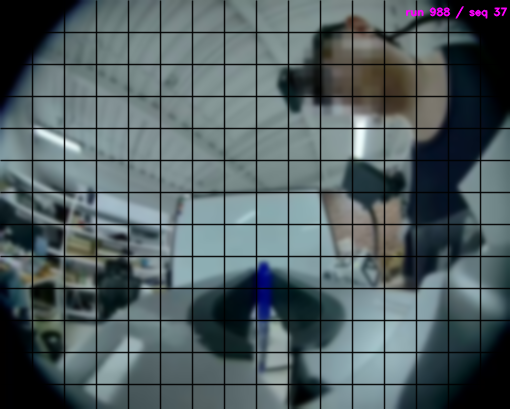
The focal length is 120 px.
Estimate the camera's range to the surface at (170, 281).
0.61 m
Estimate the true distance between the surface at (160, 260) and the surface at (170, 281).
2.01 m
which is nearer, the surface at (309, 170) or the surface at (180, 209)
the surface at (180, 209)
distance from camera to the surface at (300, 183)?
2.95 m
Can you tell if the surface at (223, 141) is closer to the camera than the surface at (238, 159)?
yes
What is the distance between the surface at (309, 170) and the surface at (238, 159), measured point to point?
1.52 m
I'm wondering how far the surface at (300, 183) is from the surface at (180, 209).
2.77 m
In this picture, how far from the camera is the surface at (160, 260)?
1.92 m
